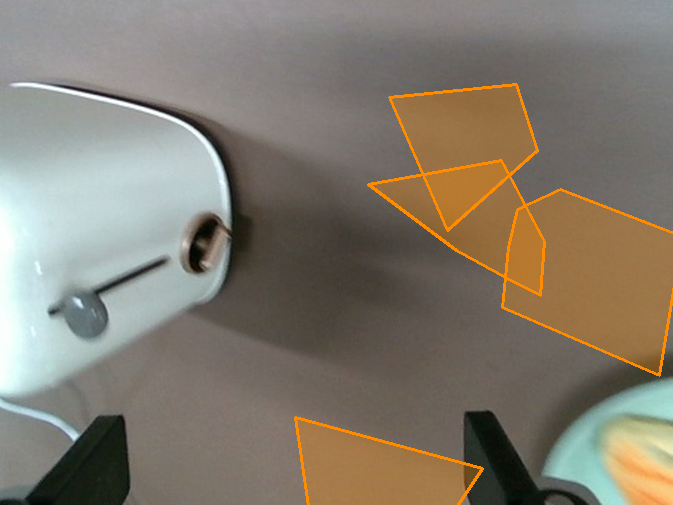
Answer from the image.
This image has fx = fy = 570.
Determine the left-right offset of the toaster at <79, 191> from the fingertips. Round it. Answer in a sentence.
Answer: Relative to the jaws, the side-to-side position of the toaster at <79, 191> is 12 cm to the left.
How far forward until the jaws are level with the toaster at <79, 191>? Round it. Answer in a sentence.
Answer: Along where the gripper points, the separation between its tips and the toaster at <79, 191> is 13 cm.
